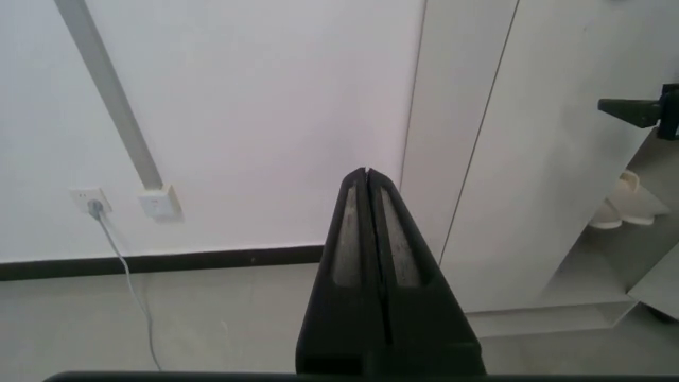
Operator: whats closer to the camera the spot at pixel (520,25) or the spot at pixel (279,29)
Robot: The spot at pixel (520,25)
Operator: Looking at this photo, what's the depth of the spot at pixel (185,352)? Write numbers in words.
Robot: Seventy-one centimetres
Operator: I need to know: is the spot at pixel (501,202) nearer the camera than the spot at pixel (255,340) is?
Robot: Yes
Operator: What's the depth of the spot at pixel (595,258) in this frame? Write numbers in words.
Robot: Seventy-four centimetres
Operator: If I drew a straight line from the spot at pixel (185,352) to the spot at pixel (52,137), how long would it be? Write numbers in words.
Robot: Forty-eight centimetres
